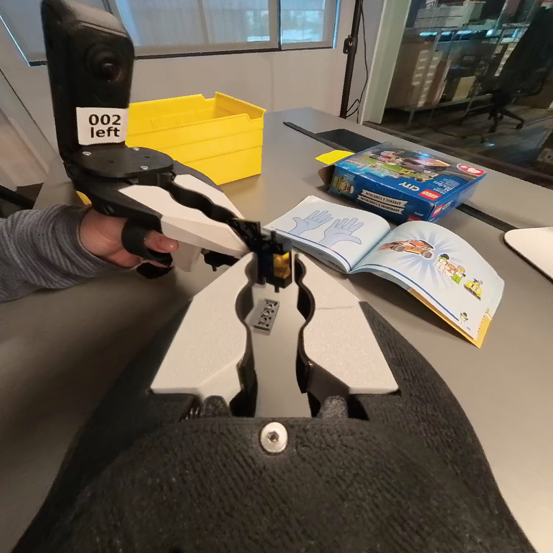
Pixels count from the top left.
camera depth of point x=485, y=481 (centimeters) = 4.7
camera depth of point x=501, y=470 (centimeters) = 14.0
camera depth of point x=523, y=344 (centimeters) = 19.5
camera depth of point x=289, y=181 (centimeters) = 42.1
